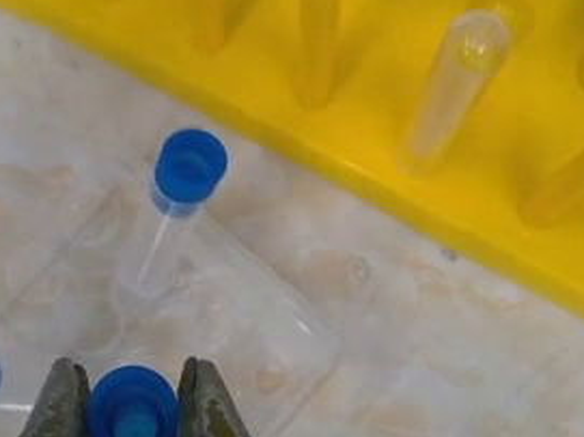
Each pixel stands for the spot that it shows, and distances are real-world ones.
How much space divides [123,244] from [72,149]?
0.03m

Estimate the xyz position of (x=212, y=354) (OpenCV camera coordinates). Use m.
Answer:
(-0.022, 0.036, 0.248)

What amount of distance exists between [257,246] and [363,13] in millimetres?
68

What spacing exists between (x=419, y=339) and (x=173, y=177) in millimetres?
99

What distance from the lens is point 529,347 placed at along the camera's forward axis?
0.25m

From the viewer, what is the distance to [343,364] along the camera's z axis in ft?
0.81

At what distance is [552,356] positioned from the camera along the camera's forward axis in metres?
0.25

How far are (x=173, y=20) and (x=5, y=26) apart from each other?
0.05 metres

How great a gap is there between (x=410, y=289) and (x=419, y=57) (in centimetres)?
6.1

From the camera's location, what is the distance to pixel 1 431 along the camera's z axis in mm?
242

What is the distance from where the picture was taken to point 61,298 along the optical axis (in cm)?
25.1

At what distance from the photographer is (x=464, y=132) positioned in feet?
0.81

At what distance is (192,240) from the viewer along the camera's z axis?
25.4cm

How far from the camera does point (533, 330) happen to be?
0.825 ft

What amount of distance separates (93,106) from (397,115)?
8.5cm

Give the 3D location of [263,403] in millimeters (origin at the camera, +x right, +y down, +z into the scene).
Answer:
(-8, 49, 245)

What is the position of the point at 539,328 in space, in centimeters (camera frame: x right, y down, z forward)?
(6.3, 2.9, 25.2)

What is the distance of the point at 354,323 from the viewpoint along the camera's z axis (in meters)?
0.25
